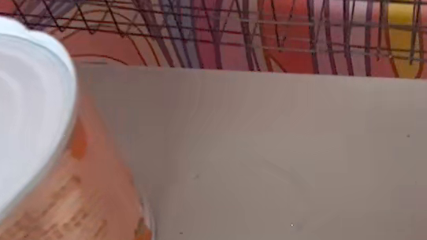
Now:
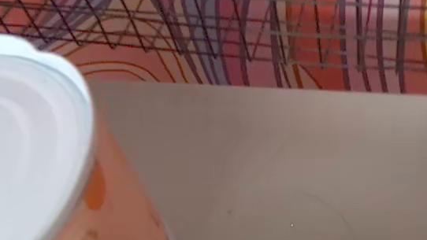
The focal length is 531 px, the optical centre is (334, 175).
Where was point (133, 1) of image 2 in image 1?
out of view
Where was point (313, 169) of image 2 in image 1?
[271, 140]
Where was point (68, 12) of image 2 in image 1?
[52, 2]
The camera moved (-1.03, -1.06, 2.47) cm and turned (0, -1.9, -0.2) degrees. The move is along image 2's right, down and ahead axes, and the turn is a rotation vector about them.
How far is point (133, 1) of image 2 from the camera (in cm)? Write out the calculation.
In image 1: out of view, so can't triangulate
Estimated depth: about 42.4 cm
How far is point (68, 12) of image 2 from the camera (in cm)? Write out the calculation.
In image 1: (52, 2)
Lens distortion: small, but non-square pixels can throw off triangulation
Estimated depth: about 44.1 cm
